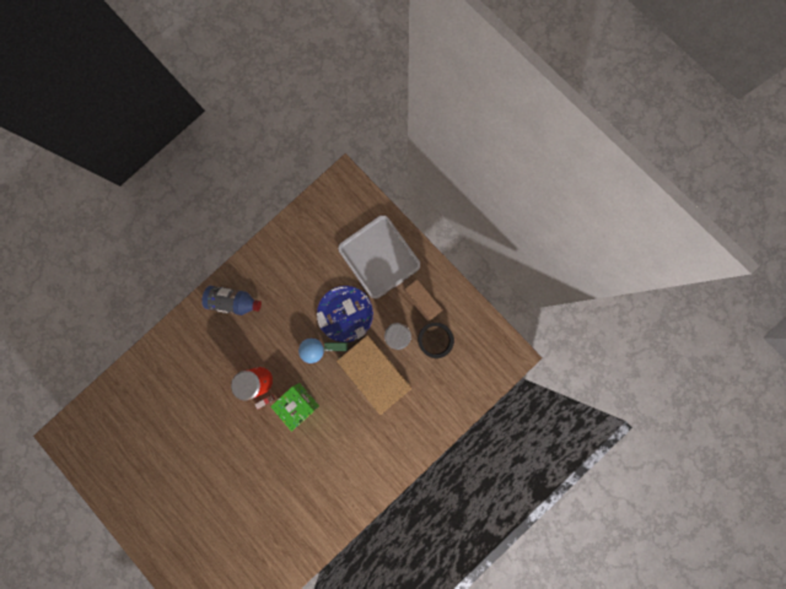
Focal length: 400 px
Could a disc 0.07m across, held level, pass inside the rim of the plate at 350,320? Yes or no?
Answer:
yes
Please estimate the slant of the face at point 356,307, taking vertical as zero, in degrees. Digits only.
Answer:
89
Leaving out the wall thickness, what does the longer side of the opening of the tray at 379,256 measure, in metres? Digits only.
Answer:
0.17
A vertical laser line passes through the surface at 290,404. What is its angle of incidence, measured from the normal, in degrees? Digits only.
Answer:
0
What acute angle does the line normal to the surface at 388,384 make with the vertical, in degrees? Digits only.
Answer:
0
